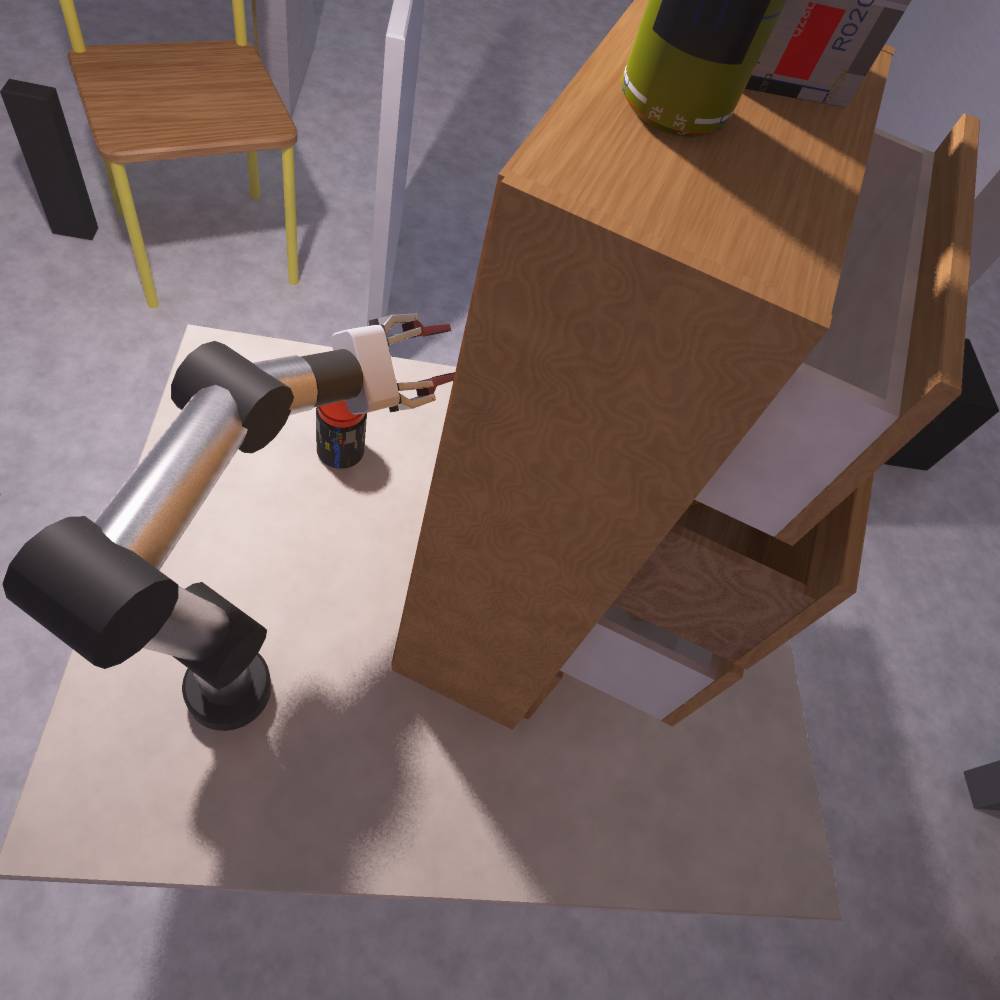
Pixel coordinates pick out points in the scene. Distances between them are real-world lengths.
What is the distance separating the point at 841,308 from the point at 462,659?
1.610ft

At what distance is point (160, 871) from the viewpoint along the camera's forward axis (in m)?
0.753

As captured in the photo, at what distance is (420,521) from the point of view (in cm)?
102.3

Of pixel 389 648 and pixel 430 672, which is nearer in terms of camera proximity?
pixel 430 672

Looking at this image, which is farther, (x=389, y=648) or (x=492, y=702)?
(x=389, y=648)

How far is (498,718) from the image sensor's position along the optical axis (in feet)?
2.911

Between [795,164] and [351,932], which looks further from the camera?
[351,932]

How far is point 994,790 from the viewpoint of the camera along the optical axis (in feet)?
5.424

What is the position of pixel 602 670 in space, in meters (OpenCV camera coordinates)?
(0.099, 0.165, 0.722)

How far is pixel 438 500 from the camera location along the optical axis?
1.880 ft

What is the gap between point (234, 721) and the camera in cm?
81.1

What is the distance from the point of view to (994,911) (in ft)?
5.220

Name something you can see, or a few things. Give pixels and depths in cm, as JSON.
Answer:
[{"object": "jar", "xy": [339, 435], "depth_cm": 97.1}]

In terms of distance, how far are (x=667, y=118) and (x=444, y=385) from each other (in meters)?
0.795

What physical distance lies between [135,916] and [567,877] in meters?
0.900

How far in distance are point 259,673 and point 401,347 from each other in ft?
4.599

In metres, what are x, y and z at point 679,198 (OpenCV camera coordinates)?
(0.088, -0.147, 0.365)

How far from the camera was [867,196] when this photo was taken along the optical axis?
1.835 feet
